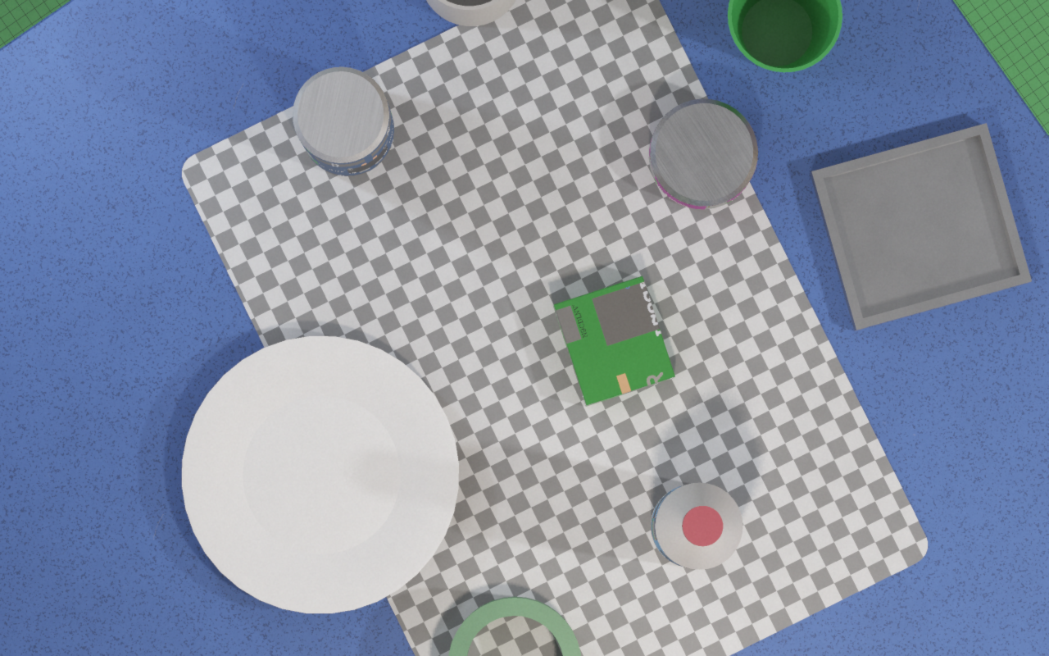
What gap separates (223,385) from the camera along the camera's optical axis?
274.0 cm

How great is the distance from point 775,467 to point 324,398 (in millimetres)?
361

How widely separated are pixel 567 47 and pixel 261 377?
35.8cm

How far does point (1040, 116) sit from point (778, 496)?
100.6cm

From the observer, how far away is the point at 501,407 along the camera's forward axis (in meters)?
2.759

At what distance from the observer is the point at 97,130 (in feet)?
9.101

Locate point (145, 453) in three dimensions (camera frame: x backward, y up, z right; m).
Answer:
(-2.759, -0.100, -0.300)

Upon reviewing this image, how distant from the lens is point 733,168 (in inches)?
107.66

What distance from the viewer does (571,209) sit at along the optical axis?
276.8 cm

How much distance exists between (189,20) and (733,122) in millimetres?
441

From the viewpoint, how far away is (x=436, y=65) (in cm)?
277.5

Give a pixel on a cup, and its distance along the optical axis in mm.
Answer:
[785, 31], 2774 mm

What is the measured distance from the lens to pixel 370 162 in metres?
2.717

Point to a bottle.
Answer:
[697, 526]

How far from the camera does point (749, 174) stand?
2.735 metres

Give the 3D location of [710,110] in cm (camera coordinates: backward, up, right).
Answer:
(-273.7, 17.1, 14.6)
